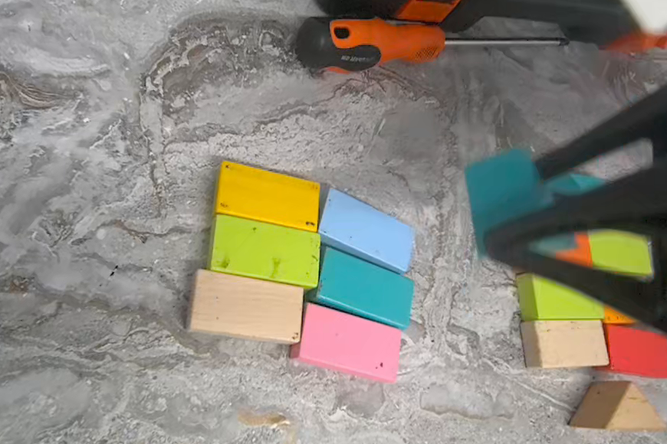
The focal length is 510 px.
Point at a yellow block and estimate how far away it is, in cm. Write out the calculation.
Position in the image: (267, 196)
Endpoints: (218, 186), (319, 205)
Span in the image = sqrt((319 - 218)^2 + (205 - 186)^2) = 103 px
Physical span ≈ 5.8 cm
Depth = focal length * physical span / span in the image = 510 * 5.8 / 103 = 28.7 cm
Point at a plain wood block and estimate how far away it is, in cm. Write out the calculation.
Position in the image: (246, 308)
Endpoints: (191, 299), (301, 315)
Span in the image = sqrt((301 - 191)^2 + (315 - 299)^2) = 111 px
Physical span ≈ 5.9 cm
Depth = focal length * physical span / span in the image = 510 * 5.9 / 111 = 27.1 cm
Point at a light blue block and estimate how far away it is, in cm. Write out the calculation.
Position in the image: (359, 231)
Endpoints: (321, 214), (412, 247)
Span in the image = sqrt((412 - 321)^2 + (247 - 214)^2) = 97 px
Physical span ≈ 6.0 cm
Depth = focal length * physical span / span in the image = 510 * 6.0 / 97 = 31.5 cm
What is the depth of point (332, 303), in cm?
28.8
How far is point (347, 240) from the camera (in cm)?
29.9
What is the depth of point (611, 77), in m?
0.444
